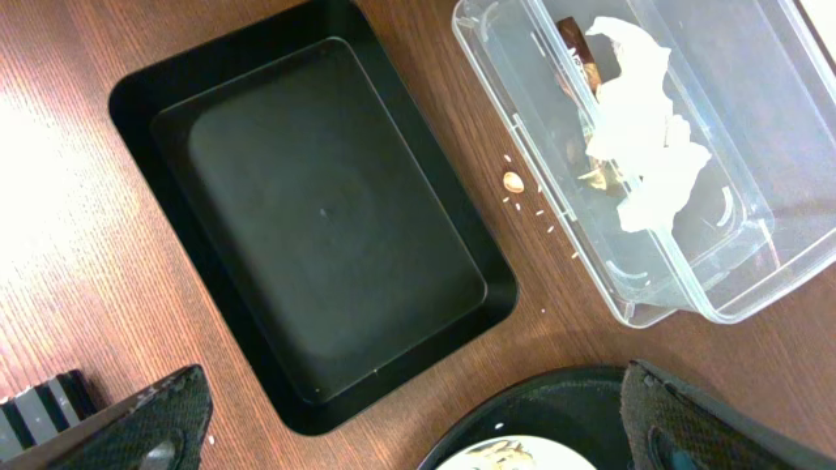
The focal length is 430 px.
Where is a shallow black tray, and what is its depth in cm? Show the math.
Pixel: (346, 256)
Opposite edges: (220, 40), (414, 375)
Size in pixels = √((414 - 220)² + (375 - 40)²) = 387 px
True size ≈ 28.1 cm
Distance = focal length × true size / size in pixels = 430 × 28.1 / 387 = 31.2 cm
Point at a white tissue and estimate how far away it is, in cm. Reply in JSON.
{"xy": [643, 135], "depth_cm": 34.1}
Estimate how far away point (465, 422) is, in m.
0.315
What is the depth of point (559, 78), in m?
0.292
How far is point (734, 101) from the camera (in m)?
0.377
